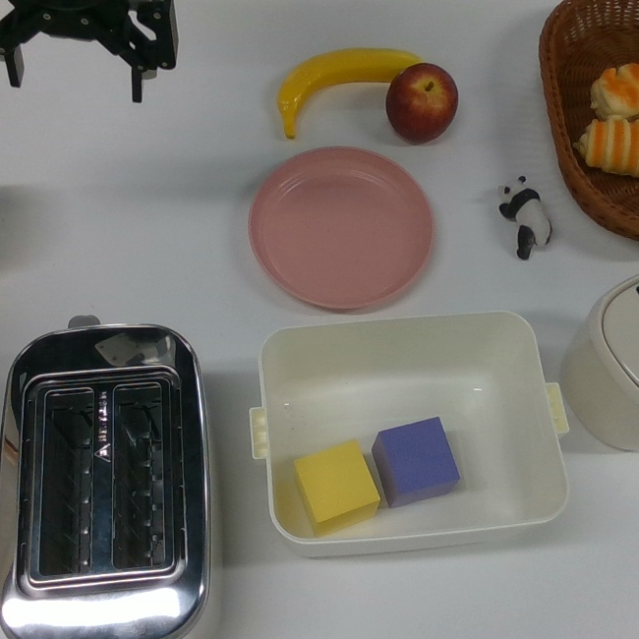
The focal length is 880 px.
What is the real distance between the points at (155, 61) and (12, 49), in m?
0.11
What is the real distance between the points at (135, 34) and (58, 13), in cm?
6.3
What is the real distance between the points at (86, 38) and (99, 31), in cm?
1.9
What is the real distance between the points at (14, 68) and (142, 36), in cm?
10.1
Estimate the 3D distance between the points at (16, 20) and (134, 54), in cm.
8.6
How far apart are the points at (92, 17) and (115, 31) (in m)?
0.04
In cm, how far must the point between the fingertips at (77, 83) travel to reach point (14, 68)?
5.0
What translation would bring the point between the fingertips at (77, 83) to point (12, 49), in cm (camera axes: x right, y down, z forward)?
-3.7, -1.4, -4.2
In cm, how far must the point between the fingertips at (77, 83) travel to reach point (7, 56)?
5.9
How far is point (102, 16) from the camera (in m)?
0.62
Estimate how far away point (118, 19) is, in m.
0.62
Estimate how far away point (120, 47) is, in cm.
63.6
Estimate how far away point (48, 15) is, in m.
0.60
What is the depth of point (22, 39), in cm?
63.1
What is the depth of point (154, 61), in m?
0.66
